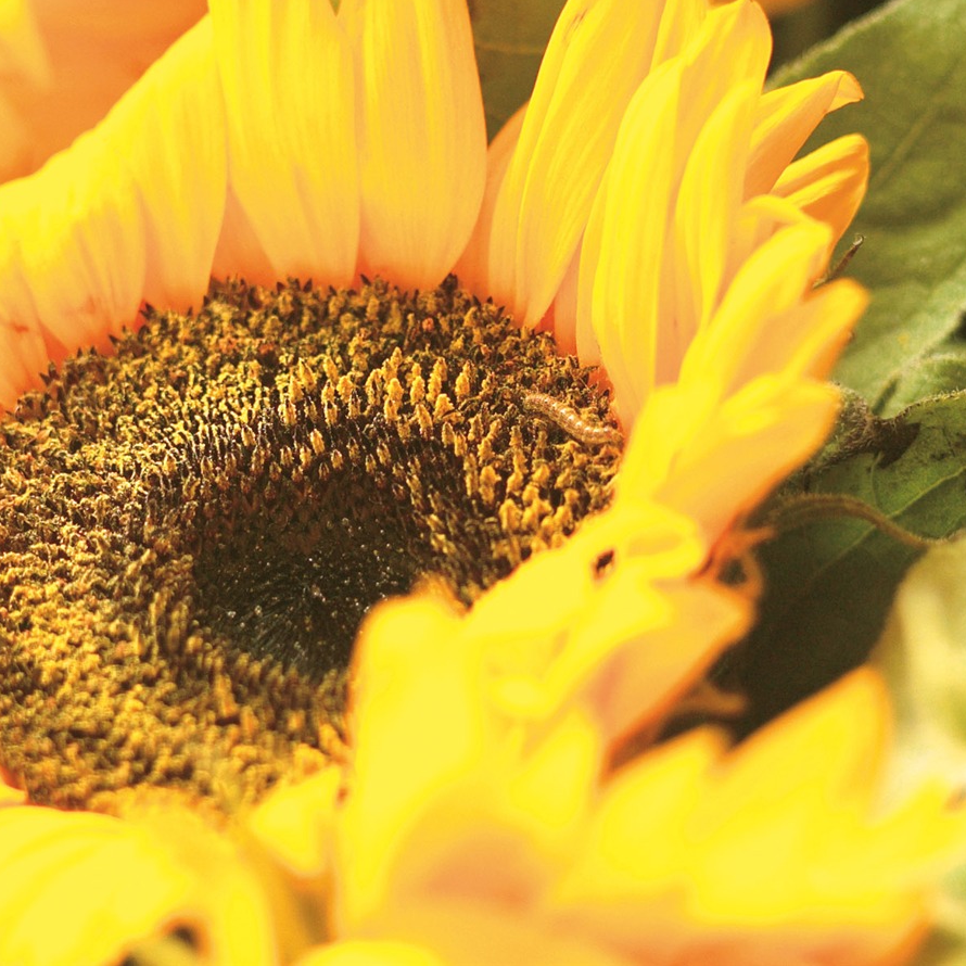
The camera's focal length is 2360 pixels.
What is the true length of the yellow petal at (x=671, y=206), not its size in pixels? I need it in centimetres.
Answer:
5.3
Determine whether the yellow petal at (x=671, y=206) is wider than 4 centimetres.
Answer:
No.
Depth estimate for the sunflower disc floret, please. I need it in centimetres.
Answer:
35.4
